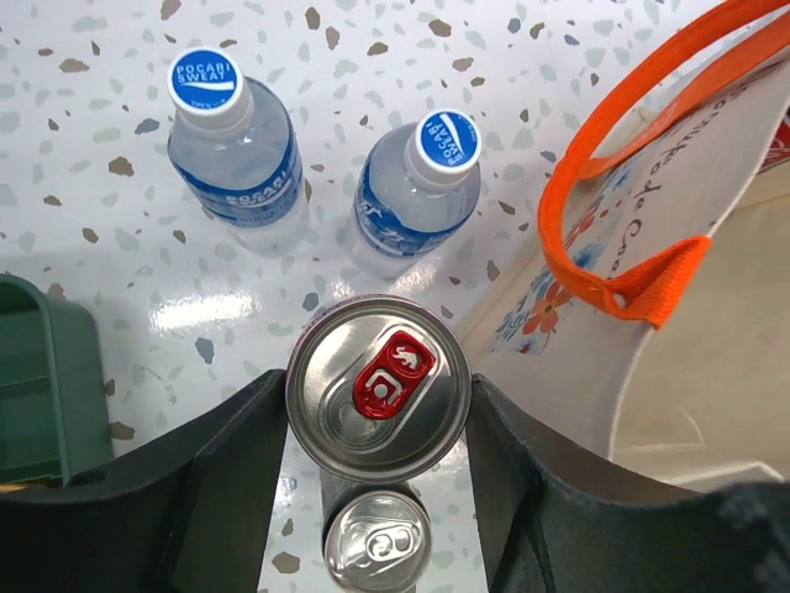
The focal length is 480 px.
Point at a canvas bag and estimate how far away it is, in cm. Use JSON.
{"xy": [563, 324], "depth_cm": 25.5}
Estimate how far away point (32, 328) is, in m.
0.353
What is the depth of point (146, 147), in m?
0.380
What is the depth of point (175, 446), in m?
0.086
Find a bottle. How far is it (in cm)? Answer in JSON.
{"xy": [231, 145], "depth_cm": 21.2}
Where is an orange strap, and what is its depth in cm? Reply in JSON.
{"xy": [646, 293], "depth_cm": 17.2}
